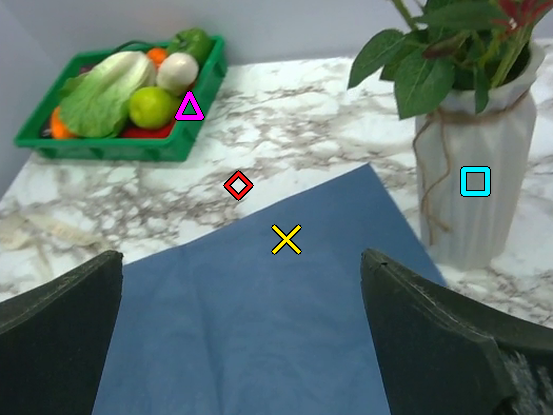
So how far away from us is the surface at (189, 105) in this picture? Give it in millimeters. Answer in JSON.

{"value_mm": 629}

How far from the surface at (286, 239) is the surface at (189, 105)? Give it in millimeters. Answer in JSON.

{"value_mm": 268}

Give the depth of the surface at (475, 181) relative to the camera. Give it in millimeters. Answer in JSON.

{"value_mm": 308}

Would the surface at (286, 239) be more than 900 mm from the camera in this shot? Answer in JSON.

{"value": false}

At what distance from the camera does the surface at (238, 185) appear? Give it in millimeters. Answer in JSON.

{"value_mm": 592}

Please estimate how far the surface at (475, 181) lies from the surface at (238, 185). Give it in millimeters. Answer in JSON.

{"value_mm": 348}

